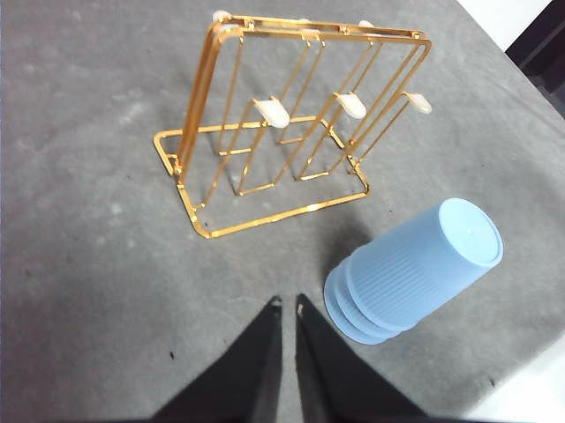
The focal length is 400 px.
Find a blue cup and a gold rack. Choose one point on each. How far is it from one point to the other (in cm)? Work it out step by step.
Blue cup: at (401, 277), depth ≈ 29.2 cm
Gold rack: at (226, 26), depth ≈ 27.4 cm
Gap across the image ≈ 21.3 cm
Depth gap = 29.2 − 27.4 = 1.8 cm
Distance = √(gap across the image² + depth gap²) = √(21.3² + 1.8²) = 21.4 cm
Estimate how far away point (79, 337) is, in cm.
29.3
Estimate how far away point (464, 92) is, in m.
0.750
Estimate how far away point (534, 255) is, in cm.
56.5
